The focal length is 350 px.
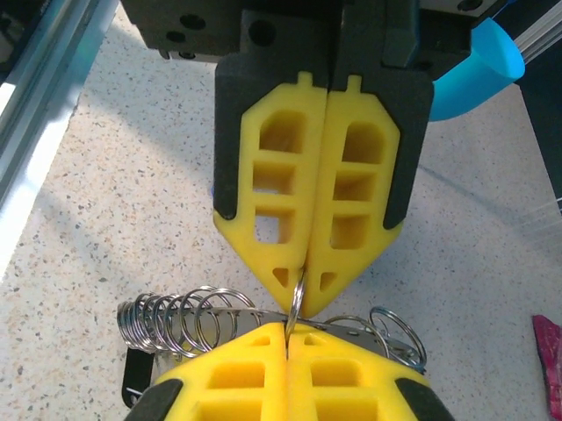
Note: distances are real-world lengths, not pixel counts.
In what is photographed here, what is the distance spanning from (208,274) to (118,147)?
0.459 feet

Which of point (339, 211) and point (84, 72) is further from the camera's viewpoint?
point (84, 72)

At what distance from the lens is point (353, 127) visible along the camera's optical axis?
8.8cm

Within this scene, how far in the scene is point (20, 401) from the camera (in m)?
0.216

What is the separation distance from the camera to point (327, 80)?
8.3cm

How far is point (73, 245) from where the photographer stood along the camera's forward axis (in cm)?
26.2

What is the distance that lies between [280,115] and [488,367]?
0.419 m

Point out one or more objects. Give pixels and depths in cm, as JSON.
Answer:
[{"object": "speckled table", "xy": [78, 218], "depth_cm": 27.1}]

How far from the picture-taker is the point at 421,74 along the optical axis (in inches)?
3.33

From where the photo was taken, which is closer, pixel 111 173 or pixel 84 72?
pixel 111 173

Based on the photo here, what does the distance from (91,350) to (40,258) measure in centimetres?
7.7

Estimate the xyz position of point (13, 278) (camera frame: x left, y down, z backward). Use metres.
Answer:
(0.189, 0.045, -0.239)

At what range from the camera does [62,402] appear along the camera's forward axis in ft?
0.734

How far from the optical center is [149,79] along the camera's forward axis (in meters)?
0.348

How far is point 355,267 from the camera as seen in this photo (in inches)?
3.78

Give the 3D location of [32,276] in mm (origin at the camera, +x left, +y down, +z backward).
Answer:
(179, 45, -243)

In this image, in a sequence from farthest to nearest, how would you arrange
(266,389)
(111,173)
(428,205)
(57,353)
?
(428,205) → (111,173) → (57,353) → (266,389)
